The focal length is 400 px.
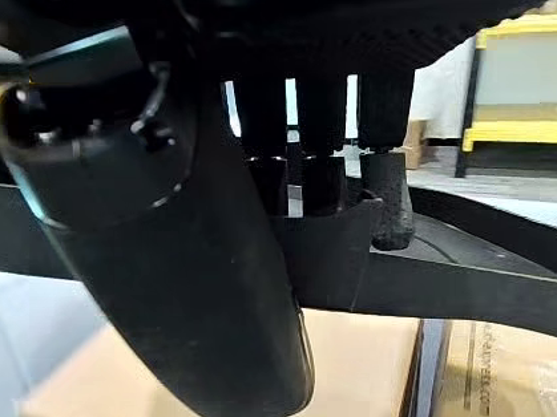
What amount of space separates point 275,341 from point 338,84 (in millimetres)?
76

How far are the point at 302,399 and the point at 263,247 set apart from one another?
5.4cm

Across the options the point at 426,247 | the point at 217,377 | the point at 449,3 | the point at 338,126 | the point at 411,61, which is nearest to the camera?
the point at 449,3

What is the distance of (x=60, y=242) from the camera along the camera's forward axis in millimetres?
72

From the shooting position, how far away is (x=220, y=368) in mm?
95

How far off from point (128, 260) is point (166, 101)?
0.030 metres

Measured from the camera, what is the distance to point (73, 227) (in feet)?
0.226

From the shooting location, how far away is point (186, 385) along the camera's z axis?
0.098 metres

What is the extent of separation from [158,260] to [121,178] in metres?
0.018

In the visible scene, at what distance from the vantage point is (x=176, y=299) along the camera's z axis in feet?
0.266

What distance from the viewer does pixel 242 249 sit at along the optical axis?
0.270 feet

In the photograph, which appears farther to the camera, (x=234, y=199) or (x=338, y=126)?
(x=338, y=126)

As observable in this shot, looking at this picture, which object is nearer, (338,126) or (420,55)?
(420,55)

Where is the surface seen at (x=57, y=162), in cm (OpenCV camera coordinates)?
(-3.4, -0.7, 6.3)

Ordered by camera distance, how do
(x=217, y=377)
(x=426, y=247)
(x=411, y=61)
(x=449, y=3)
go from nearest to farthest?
(x=449, y=3) < (x=411, y=61) < (x=217, y=377) < (x=426, y=247)

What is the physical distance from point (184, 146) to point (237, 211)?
0.018m

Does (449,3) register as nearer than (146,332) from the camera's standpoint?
Yes

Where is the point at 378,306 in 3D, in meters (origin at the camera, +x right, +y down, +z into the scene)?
(0.031, 0.031, 0.126)

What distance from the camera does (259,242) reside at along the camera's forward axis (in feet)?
0.287

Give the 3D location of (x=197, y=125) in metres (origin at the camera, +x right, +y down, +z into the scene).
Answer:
(-0.014, -0.014, 0.069)

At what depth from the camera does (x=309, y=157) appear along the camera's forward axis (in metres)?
0.137

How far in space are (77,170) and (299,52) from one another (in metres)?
0.041

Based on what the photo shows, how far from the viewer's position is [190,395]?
0.101 m
